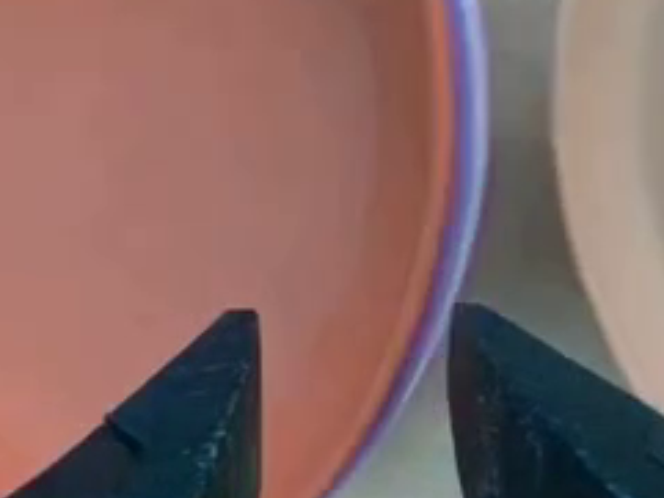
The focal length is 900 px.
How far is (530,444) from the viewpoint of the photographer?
0.264 feet

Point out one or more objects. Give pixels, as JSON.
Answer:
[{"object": "top orange plate", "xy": [78, 111]}, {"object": "purple plate", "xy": [472, 141]}]

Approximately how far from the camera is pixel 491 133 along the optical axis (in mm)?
339

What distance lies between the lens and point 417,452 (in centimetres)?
36.6

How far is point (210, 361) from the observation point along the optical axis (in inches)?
3.47

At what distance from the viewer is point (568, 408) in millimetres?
80

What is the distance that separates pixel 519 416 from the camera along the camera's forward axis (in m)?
0.082

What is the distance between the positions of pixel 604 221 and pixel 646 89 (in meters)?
0.024

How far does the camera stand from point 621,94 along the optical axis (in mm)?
154

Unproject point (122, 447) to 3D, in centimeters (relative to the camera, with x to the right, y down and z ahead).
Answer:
(-1.6, 1.5, 6.9)

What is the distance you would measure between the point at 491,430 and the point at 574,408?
0.46 inches

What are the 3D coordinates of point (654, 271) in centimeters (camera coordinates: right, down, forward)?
(5.4, 0.4, 15.6)

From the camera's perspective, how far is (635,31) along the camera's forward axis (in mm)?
153
